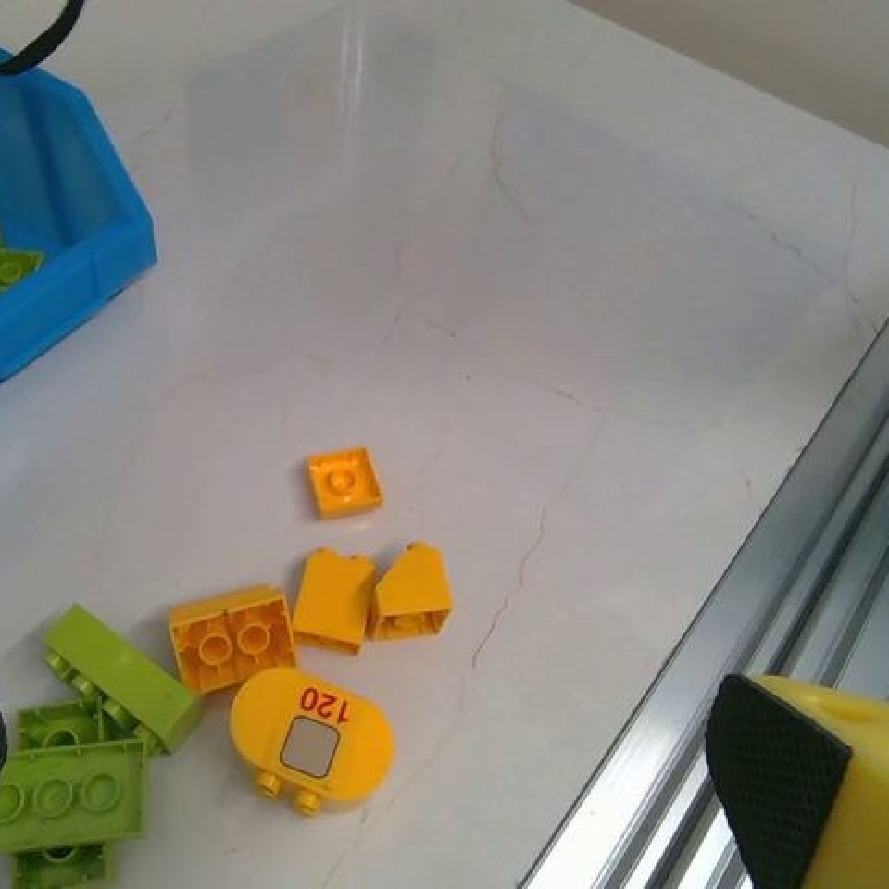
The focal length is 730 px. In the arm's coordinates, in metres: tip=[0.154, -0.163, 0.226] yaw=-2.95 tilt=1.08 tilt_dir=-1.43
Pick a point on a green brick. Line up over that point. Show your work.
Green brick: at (89, 656)
Where the gripper would land: (301, 879)
Error right in the picture ~ -0.085 m
Error up in the picture ~ 0.071 m
Picture right, in the arm's axes = (cos(yaw), sin(yaw)) = (cos(-2.95), sin(-2.95)) = (-0.982, -0.190)
Picture up, in the arm's axes = (-sin(yaw), cos(yaw)) = (0.190, -0.982)
Move = error right * picture right + error up * picture up = -0.085 * (-0.982, -0.190) + 0.071 * (0.190, -0.982) = (0.097, -0.054) m
New position = tip + move = (0.154, -0.163) + (0.097, -0.054) = (0.251, -0.217) m
Length of the move = sqrt(0.097**2 + (-0.054)**2) = 0.111 m
Already lined up (within 0.02 m)? 0.111 >= 0.02, so no
